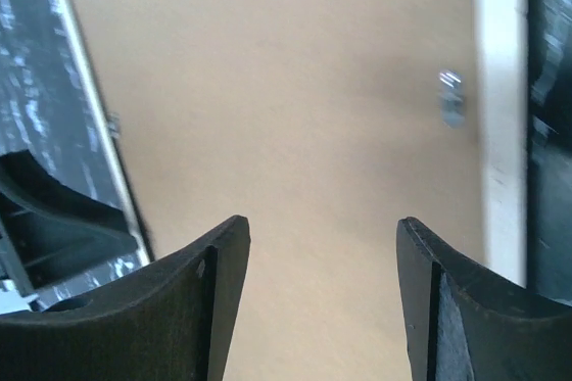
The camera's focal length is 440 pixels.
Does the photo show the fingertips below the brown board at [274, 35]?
yes
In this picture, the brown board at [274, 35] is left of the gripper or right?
left
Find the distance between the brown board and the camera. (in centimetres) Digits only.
23.3
